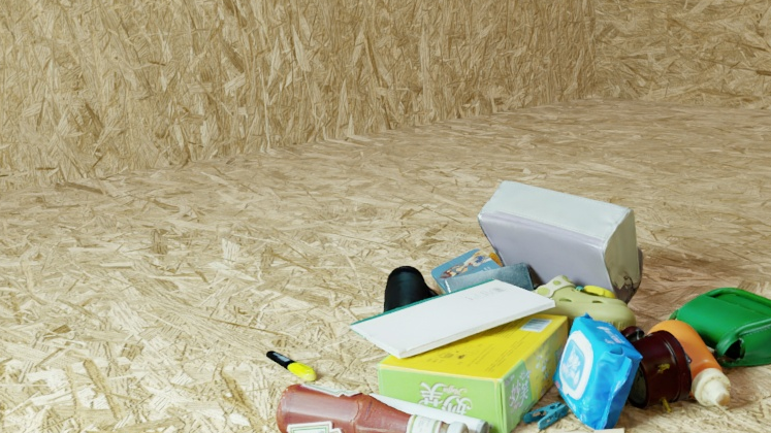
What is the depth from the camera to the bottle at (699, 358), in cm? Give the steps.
Edges: (666, 320), (723, 406)
Real span across the line of sight ≈ 11.8 cm
Span in pixels = sqrt((723 - 666)^2 + (406 - 320)^2) = 103 px
Focal length ≈ 950 px
Depth = focal length * real span / span in pixels = 950 * 11.8 / 103 = 108.8 cm
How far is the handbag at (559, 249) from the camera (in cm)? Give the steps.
Edges: (477, 218), (640, 256)
Real span across the line of sight ≈ 22.7 cm
Span in pixels = sqrt((640 - 477)^2 + (256 - 218)^2) = 167 px
Depth = focal length * real span / span in pixels = 950 * 22.7 / 167 = 129.1 cm
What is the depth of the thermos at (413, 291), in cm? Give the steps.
Edges: (383, 311), (437, 293)
Real span across the line of sight ≈ 7.9 cm
Span in pixels = sqrt((437 - 383)^2 + (311 - 293)^2) = 57 px
Depth = focal length * real span / span in pixels = 950 * 7.9 / 57 = 131.7 cm
